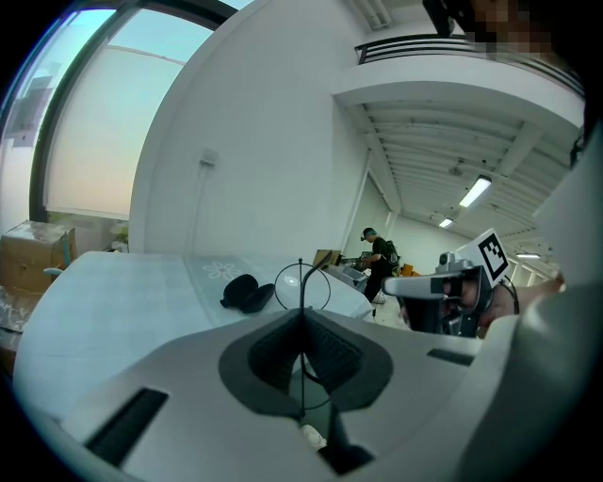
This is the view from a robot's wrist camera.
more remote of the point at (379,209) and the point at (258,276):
the point at (379,209)
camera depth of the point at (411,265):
4.09 meters
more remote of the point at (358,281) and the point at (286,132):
the point at (358,281)
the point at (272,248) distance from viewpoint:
1.20 meters
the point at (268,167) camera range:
0.93 meters
